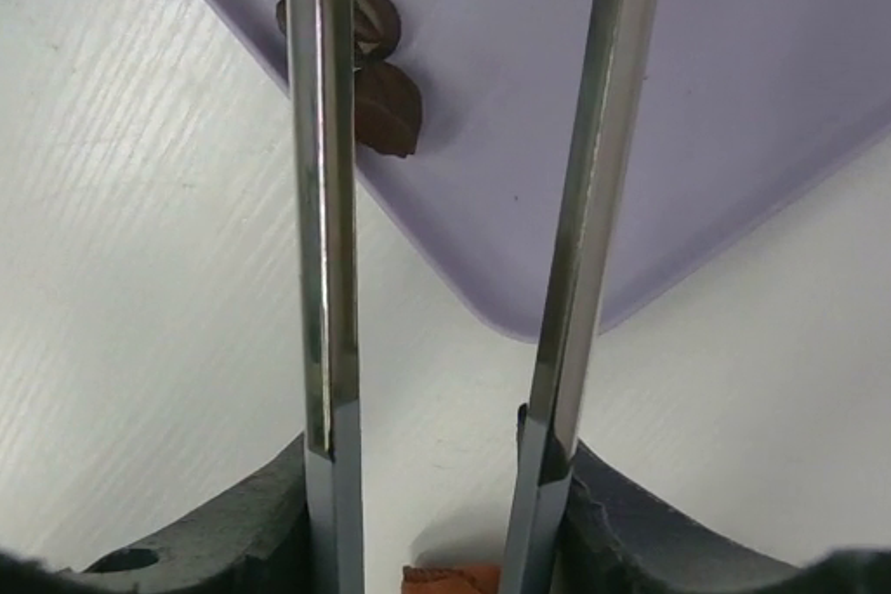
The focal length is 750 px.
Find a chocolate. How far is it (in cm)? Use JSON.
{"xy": [389, 96], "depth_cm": 21.4}
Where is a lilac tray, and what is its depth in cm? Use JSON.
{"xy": [829, 9], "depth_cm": 21.2}
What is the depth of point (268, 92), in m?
0.240
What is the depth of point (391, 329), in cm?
26.3
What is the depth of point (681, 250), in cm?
23.9
